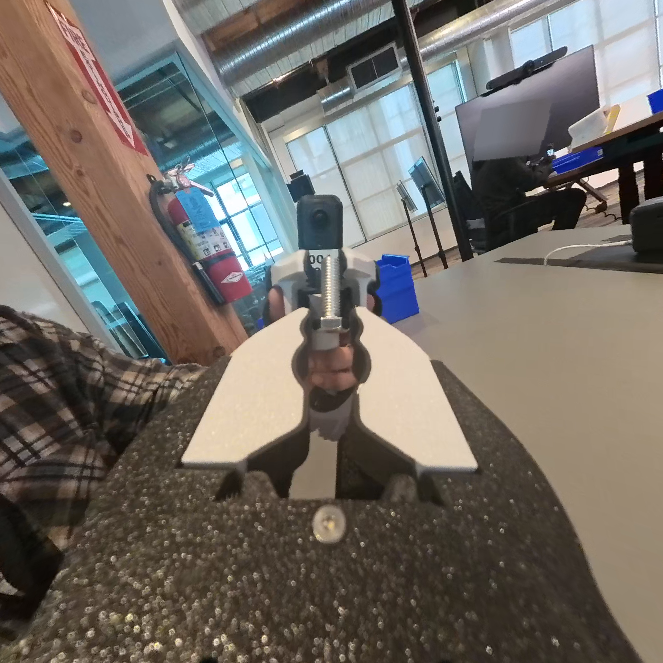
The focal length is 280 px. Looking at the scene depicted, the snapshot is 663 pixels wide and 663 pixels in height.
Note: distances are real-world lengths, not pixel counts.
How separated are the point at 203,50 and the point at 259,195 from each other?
6.547ft

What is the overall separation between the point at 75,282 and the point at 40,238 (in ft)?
1.056

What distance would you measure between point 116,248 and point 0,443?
1.988ft

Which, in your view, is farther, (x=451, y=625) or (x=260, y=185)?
(x=260, y=185)

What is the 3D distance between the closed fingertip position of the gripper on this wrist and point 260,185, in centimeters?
471.5

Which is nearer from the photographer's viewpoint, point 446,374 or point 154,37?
point 446,374

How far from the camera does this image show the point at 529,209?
1957mm

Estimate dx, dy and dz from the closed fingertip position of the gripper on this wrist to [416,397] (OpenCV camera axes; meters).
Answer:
(0.025, 0.028, -0.064)

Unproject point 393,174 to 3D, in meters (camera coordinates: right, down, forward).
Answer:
(1.051, -2.647, 4.691)

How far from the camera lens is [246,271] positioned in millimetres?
4532

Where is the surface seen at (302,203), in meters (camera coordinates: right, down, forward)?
(-0.028, -0.122, 0.266)

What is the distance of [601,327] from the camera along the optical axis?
10.36 inches

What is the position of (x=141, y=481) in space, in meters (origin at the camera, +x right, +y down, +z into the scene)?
(-0.040, 0.032, 0.059)

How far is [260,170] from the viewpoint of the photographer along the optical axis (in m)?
4.135

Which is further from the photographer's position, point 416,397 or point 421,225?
point 421,225

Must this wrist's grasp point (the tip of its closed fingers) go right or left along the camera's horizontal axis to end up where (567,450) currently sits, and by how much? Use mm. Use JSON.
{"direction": "right", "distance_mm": 144}

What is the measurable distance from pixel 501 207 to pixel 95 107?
2.230 meters

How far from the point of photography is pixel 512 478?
0.060m

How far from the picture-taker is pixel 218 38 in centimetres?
265.2

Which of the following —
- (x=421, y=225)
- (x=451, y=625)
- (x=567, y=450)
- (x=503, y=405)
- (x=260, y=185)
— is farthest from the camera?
(x=421, y=225)

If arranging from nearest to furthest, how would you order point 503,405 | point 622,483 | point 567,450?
point 622,483
point 567,450
point 503,405

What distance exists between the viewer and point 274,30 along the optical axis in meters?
2.482

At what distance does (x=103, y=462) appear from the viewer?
0.322m

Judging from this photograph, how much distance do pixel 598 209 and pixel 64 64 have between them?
4.926 m

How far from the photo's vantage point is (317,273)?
0.251 meters

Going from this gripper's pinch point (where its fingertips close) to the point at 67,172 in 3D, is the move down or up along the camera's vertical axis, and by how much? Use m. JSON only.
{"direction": "up", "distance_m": 0.369}

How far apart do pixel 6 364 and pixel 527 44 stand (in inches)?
252.81
